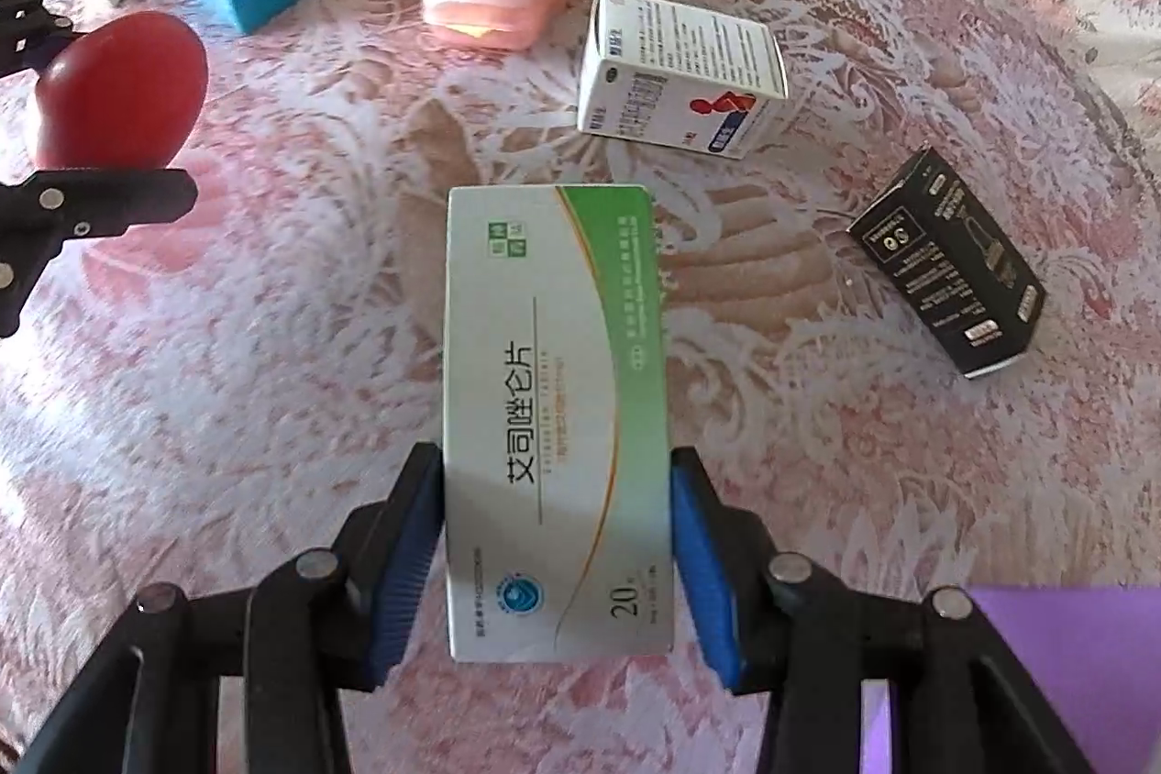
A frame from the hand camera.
Is the green-and-white medicine box located at (558,408) small enough across to fit a 100 millimeters opening? Yes.
